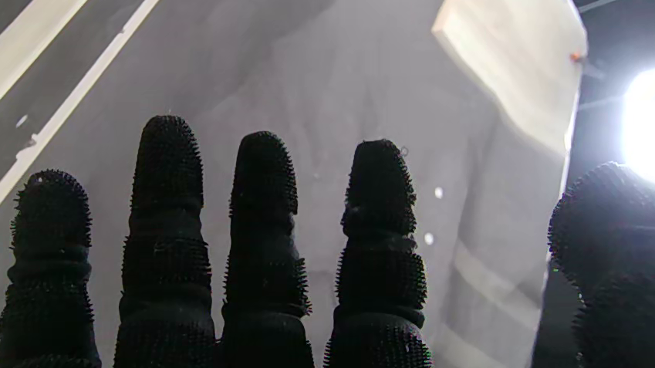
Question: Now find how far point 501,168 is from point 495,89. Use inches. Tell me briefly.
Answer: Just about 6.7 inches.

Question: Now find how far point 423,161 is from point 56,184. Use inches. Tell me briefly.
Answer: Just about 29.2 inches.

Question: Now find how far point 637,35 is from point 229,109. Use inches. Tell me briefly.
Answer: Just about 121.8 inches.

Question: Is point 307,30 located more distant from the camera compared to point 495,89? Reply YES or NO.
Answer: NO.

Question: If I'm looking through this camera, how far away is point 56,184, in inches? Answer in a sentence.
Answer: I'd say 3.4 inches.

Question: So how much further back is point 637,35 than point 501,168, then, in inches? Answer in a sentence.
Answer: Point 637,35 is 72.6 inches farther back.

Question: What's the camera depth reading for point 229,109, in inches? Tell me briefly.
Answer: 21.4 inches.

